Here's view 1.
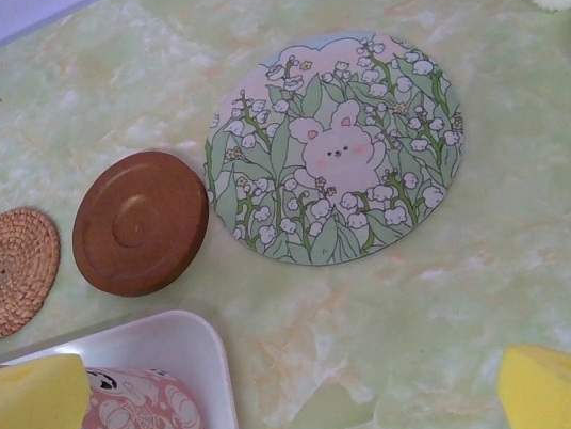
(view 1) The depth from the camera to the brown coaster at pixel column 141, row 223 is 30 cm.
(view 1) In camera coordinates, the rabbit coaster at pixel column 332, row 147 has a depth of 28 cm.
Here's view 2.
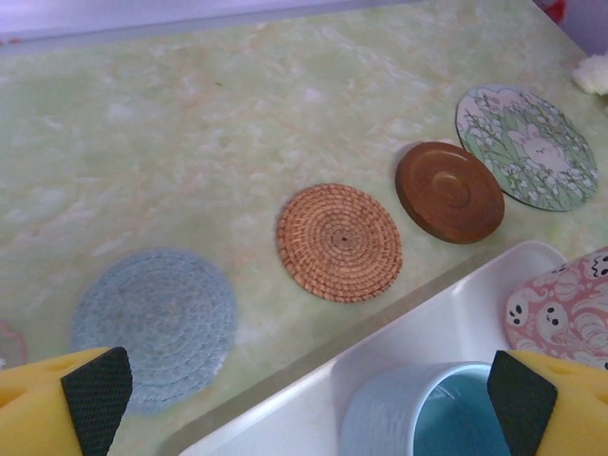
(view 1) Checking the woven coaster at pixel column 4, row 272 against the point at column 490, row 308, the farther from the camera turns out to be the woven coaster at pixel column 4, row 272.
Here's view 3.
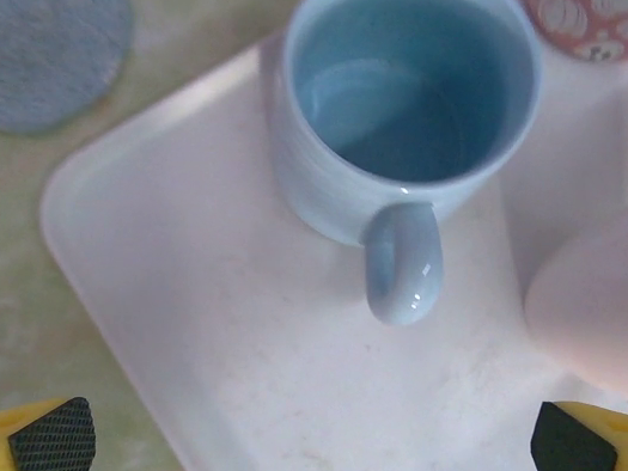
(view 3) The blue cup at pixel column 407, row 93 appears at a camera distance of 24 cm.
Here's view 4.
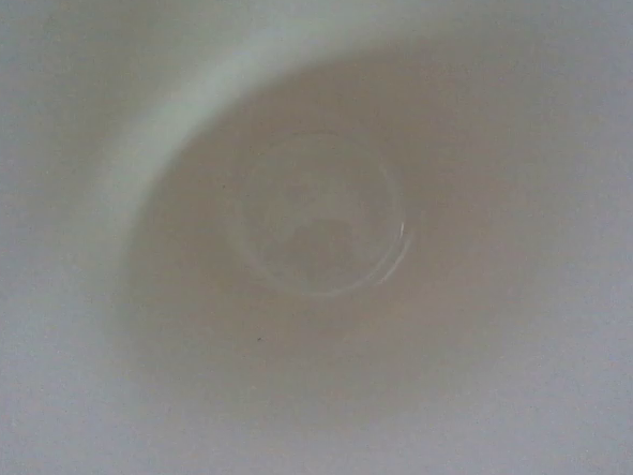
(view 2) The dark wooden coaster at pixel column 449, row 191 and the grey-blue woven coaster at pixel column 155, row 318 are 28 cm apart.
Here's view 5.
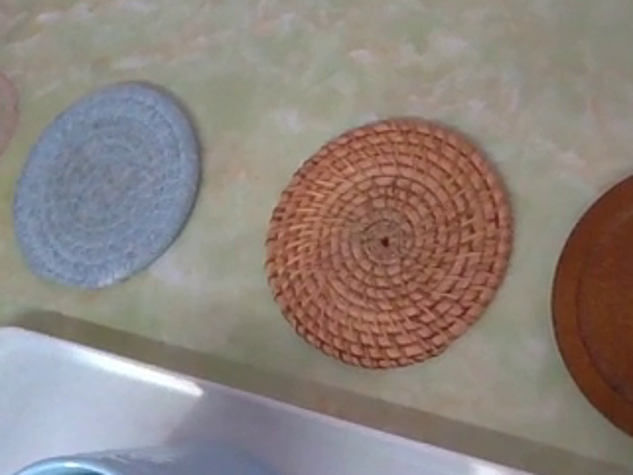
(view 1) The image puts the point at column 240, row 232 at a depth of 28 cm.
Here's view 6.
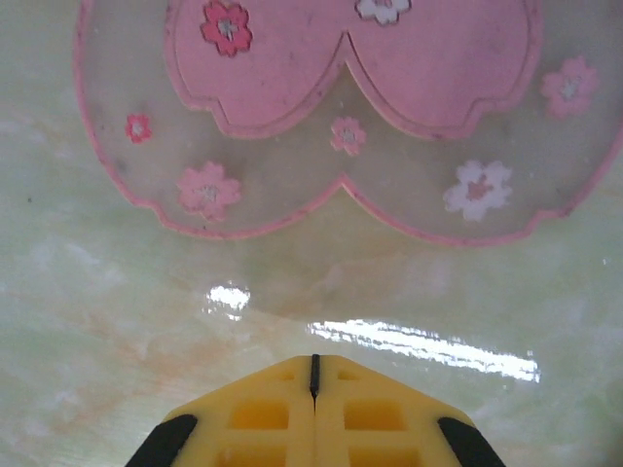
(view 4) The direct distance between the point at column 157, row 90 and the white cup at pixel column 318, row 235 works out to 8 cm.
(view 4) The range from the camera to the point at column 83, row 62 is 15 cm.
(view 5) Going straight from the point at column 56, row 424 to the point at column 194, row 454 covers 10 cm.
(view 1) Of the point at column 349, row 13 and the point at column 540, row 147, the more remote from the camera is the point at column 349, row 13.
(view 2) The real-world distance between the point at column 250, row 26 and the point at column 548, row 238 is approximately 39 cm.
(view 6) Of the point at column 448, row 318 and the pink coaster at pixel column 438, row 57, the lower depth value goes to the pink coaster at pixel column 438, row 57.
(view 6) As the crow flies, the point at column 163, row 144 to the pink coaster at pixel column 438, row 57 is 6 cm.
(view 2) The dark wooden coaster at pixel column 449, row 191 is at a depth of 36 cm.
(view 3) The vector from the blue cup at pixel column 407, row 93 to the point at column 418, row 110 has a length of 1 cm.
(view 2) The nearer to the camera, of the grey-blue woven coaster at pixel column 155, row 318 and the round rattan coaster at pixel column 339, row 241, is the grey-blue woven coaster.
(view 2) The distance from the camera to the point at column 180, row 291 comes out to 26 cm.
